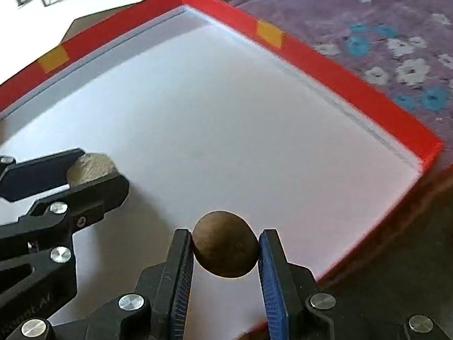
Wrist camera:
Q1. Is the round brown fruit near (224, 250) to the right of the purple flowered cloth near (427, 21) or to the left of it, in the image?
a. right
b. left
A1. b

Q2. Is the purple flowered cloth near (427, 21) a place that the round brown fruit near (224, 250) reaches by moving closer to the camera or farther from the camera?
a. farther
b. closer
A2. a

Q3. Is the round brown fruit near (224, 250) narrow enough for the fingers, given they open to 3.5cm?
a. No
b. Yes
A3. b

